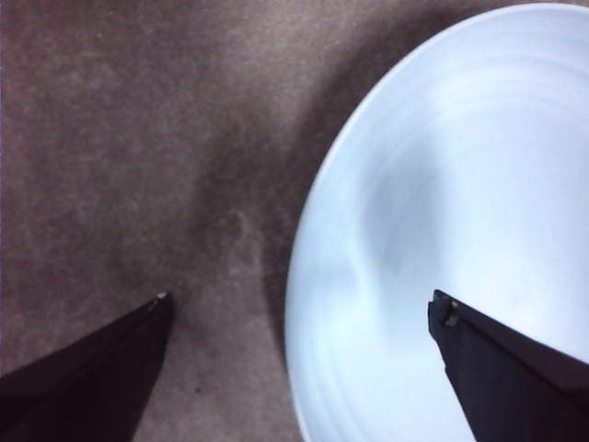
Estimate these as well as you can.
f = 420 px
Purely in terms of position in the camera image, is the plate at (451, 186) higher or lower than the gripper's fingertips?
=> Higher
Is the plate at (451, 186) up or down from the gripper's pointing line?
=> Up
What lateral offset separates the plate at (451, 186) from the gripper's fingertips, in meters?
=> 0.057 m right
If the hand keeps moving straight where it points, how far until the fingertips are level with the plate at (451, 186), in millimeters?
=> About 38 mm
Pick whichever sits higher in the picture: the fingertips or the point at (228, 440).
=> The fingertips
